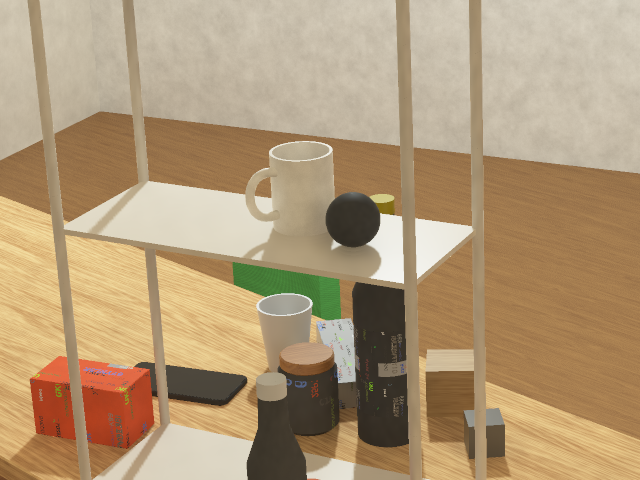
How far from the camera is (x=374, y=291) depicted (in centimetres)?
193.1

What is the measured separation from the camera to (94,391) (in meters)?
2.01

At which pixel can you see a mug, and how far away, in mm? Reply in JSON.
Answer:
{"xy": [296, 188], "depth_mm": 1743}

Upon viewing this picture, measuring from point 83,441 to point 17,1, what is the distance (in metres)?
4.05

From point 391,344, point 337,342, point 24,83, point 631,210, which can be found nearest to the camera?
point 391,344

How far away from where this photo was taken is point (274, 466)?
1.66 m

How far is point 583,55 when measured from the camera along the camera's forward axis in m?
5.29

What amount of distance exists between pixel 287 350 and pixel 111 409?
22.2cm

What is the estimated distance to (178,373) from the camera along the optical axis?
7.191ft

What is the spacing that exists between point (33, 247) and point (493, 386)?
0.88 metres

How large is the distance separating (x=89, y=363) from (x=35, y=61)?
1.547 ft

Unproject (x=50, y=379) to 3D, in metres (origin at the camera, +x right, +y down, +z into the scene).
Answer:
(-0.327, 0.169, 2.037)

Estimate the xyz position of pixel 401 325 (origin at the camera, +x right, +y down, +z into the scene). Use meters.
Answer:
(0.094, 0.099, 1.943)

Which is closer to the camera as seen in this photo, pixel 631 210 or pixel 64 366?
pixel 64 366

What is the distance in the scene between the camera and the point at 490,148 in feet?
18.24

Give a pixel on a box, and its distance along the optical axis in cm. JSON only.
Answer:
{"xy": [104, 402], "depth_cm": 200.9}

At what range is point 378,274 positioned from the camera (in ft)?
5.43

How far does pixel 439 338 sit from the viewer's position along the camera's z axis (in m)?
4.25

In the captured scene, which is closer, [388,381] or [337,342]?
[388,381]
